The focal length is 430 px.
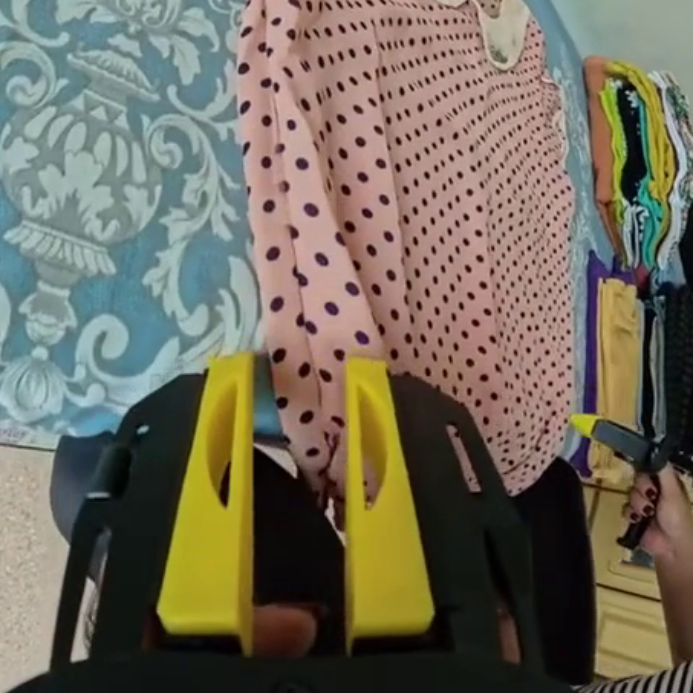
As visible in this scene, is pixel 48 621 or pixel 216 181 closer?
pixel 216 181

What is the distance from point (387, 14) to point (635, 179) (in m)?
0.82

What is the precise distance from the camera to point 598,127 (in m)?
0.91

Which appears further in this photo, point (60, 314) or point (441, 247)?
point (441, 247)

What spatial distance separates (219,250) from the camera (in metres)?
0.21

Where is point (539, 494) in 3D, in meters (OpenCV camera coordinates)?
(0.319, 0.233, 0.642)

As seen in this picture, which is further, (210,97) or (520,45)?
(520,45)

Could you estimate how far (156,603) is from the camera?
5.8 centimetres

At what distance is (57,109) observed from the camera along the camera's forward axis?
153 mm

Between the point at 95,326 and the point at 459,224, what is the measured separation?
1.084 feet

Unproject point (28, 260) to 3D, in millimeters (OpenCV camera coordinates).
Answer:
(-130, -38, 145)

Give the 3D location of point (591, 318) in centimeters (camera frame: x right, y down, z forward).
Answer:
(48.5, -6.0, 78.4)

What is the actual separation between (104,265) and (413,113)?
0.30 meters

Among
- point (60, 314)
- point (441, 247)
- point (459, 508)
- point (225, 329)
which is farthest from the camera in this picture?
point (441, 247)

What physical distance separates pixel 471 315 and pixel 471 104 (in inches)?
9.66

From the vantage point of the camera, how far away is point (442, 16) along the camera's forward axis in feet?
1.34

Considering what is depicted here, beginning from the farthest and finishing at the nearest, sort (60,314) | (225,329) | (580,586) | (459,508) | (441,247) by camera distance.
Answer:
(580,586)
(441,247)
(225,329)
(60,314)
(459,508)

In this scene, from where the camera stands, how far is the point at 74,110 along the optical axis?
0.521 ft

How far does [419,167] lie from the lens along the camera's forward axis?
0.35 m

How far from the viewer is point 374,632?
59 mm

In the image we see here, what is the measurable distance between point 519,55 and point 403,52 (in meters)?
0.37

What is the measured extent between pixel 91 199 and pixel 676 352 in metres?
1.40

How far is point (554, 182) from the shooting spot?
24.25 inches
